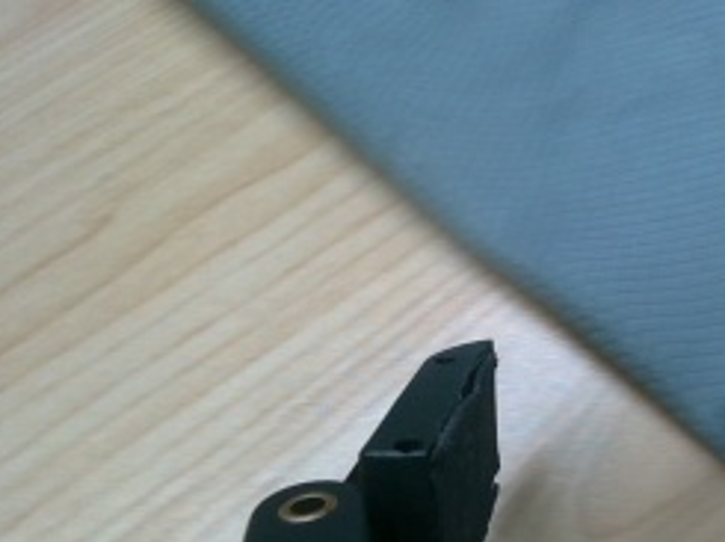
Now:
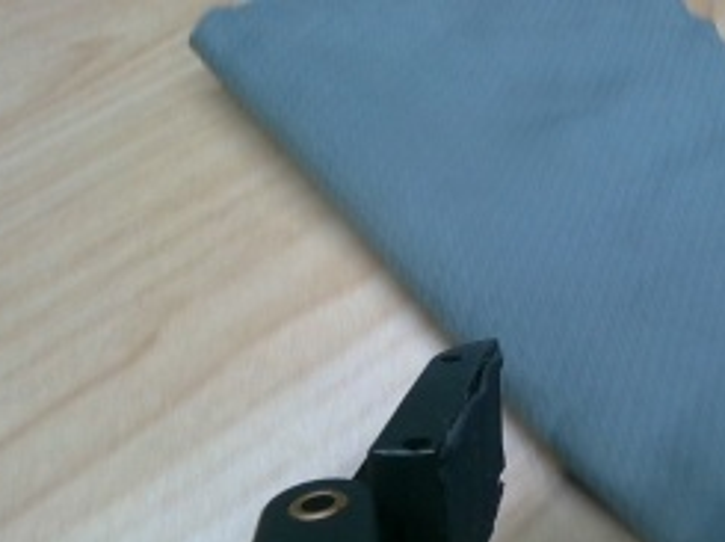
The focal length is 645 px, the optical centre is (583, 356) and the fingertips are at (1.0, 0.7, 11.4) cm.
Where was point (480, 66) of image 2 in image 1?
out of view
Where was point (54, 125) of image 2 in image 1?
[40, 43]
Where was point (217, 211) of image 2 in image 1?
[176, 106]
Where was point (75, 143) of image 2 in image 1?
[56, 57]
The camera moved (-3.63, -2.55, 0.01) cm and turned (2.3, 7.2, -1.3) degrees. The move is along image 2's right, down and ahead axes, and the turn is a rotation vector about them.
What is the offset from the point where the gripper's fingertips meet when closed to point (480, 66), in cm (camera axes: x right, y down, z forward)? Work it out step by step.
Match in image 1: out of view, so can't triangulate
Depth by eye ≈ 17.5 cm
Right of the camera = (x - centre x) * depth / focal length = (480 - 583) * 17.5 / 645 = -2.8 cm
Down from the camera = (y - centre y) * depth / focal length = (66 - 356) * 17.5 / 645 = -7.9 cm
From the fingertips = (right, down, depth) - fingertips = (-2.8, -7.9, 17.5) - (1.0, 0.7, 11.4) = (-3.8, -8.6, 6.1) cm
Is that point where the fingertips would close? no
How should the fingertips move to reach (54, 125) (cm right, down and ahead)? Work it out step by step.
Match in image 1: (40, 43)
Lens distortion: small
With the camera's turn undone = (40, 43) rotated by (-2.3, -7.2, 1.3) degrees = (-94, 23)
Shift in x = -94 - 54 = -148 px
Pixels from centre = -94 - 583 = -677 px
Depth = (focal length * move right - pixels from centre * move ahead) / shift = (645 * (-3.63) - (-677) * 0.01) / (-148) = (-2341.35 - (-6.77)) / (-148) = -2334.58 / (-148) = 15.8 cm
Right of the camera = (x - centre x) * depth / focal length = (54 - 583) * 15.8 / 645 = -13.0 cm
Down from the camera = (y - centre y) * depth / focal length = (125 - 356) * 15.8 / 645 = -5.7 cm
From the fingertips = (right, down, depth) - fingertips = (-13.0, -5.7, 15.8) - (1.0, 0.7, 11.4) = (-14.0, -6.4, 4.4) cm
Is that point where the fingertips would close? no
